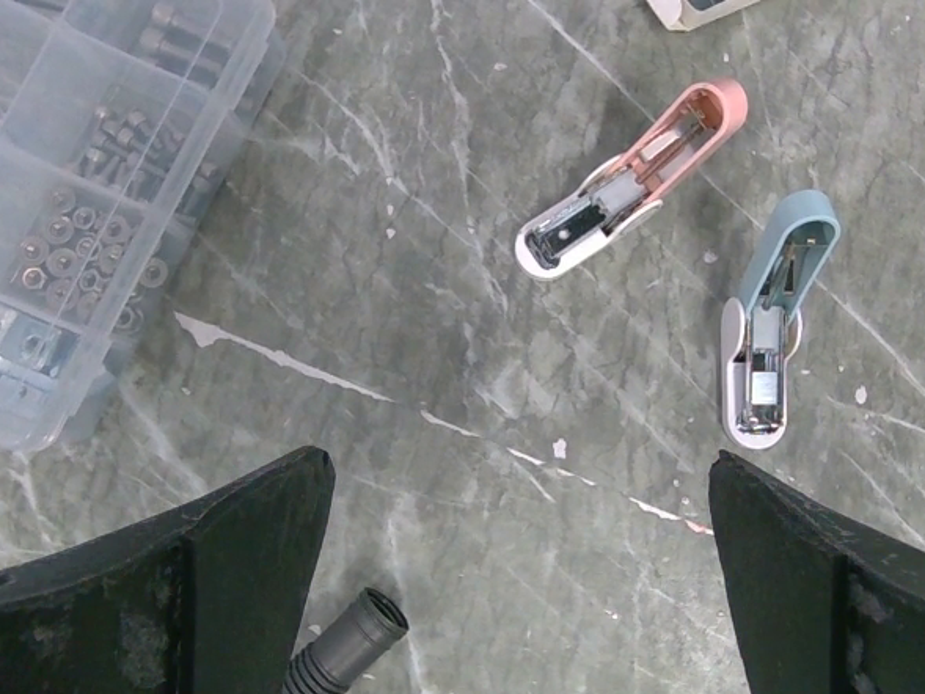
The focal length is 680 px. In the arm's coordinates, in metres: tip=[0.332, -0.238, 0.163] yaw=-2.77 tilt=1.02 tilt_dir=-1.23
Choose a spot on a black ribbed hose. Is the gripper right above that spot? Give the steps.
Black ribbed hose: pixel (368, 628)
Where the gripper would land: (511, 463)
Error right in the picture ≈ -0.055 m
Error up in the picture ≈ -0.064 m
Picture right, in the arm's axes = (cos(yaw), sin(yaw)) = (cos(-2.77), sin(-2.77)) = (-0.932, -0.363)
Picture up, in the arm's axes = (-sin(yaw), cos(yaw)) = (0.363, -0.932)
Move = error right * picture right + error up * picture up = -0.055 * (-0.932, -0.363) + (-0.064) * (0.363, -0.932) = (0.028, 0.080) m
Goal = tip + move = (0.332, -0.238) + (0.028, 0.080) = (0.360, -0.158) m
Distance to move = sqrt(0.028^2 + 0.080^2) = 0.085 m
Lined up (within 0.02 m)? 0.085 >= 0.02, so no
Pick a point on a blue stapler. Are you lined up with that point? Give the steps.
Blue stapler: pixel (760, 314)
Where the gripper would land: (511, 463)
Error right in the picture ≈ 0.105 m
Error up in the picture ≈ 0.064 m
Picture right, in the arm's axes = (cos(yaw), sin(yaw)) = (cos(-2.77), sin(-2.77)) = (-0.932, -0.363)
Picture up, in the arm's axes = (-sin(yaw), cos(yaw)) = (0.363, -0.932)
Move = error right * picture right + error up * picture up = 0.105 * (-0.932, -0.363) + 0.064 * (0.363, -0.932) = (-0.075, -0.098) m
Goal = tip + move = (0.332, -0.238) + (-0.075, -0.098) = (0.257, -0.336) m
Distance to move = sqrt((-0.075)^2 + (-0.098)^2) = 0.123 m
Lined up (within 0.02 m)? 0.123 >= 0.02, so no
